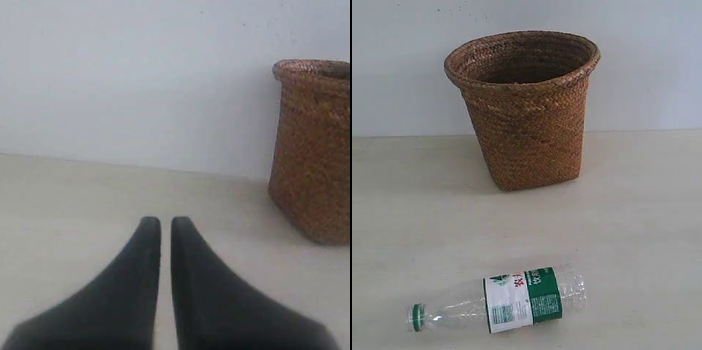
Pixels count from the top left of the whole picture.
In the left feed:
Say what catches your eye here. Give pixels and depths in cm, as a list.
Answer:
- basket (338, 149): 44.7 cm

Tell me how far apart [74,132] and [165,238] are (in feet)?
1.941

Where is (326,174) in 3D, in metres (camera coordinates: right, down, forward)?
(0.195, -0.001, 0.467)

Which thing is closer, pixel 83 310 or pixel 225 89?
pixel 83 310

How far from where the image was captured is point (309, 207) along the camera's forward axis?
504 millimetres

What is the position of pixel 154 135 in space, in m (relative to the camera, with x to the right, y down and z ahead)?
(-0.038, -0.072, 0.649)

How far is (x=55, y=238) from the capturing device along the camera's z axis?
1.549ft

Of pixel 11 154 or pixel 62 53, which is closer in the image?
pixel 62 53

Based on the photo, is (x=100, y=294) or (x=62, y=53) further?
(x=62, y=53)

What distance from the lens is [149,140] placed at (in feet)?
2.149

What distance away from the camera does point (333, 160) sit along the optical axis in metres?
0.456

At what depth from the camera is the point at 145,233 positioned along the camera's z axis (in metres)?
0.100

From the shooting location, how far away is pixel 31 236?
18.55 inches

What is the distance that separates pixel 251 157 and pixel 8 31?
465 millimetres

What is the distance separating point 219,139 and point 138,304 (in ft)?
1.958

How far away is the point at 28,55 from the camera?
588 millimetres

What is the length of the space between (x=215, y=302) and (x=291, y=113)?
18.36 inches

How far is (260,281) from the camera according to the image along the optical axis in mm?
446
